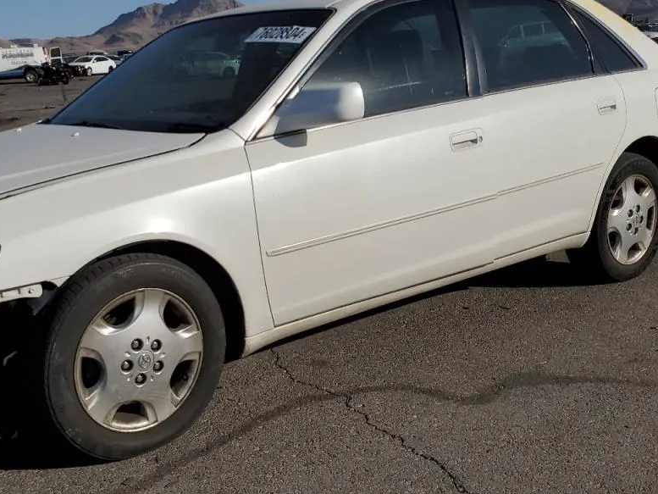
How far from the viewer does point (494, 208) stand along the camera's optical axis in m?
4.12

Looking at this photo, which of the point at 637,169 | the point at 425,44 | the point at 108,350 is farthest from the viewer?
the point at 637,169

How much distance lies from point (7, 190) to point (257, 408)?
1320mm

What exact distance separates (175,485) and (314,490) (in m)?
0.47

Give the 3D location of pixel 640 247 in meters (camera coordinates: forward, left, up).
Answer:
(5.04, -1.72, 0.00)

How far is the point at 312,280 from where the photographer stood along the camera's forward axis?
3506mm

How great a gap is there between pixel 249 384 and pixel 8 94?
35307 millimetres

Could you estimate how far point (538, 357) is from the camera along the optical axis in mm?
4010

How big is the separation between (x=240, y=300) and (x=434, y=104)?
1346 millimetres

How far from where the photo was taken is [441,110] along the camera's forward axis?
13.0ft

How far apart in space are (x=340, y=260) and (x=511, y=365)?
0.95 metres

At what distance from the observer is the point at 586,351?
4077mm

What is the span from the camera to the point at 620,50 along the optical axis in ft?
16.2

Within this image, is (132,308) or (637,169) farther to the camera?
(637,169)

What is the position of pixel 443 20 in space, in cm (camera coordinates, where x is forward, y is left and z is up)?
(421, -54, 107)

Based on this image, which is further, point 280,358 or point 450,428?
point 280,358

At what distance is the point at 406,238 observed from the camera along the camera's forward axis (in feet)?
12.4

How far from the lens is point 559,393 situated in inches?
143

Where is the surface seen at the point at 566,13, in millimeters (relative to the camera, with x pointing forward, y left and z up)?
(4836, -1267, 1256)

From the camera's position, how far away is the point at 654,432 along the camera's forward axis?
3312 millimetres

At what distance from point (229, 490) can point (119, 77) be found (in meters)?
2.37

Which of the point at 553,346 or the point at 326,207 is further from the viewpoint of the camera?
the point at 553,346

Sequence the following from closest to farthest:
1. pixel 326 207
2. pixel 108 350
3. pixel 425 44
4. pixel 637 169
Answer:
1. pixel 108 350
2. pixel 326 207
3. pixel 425 44
4. pixel 637 169
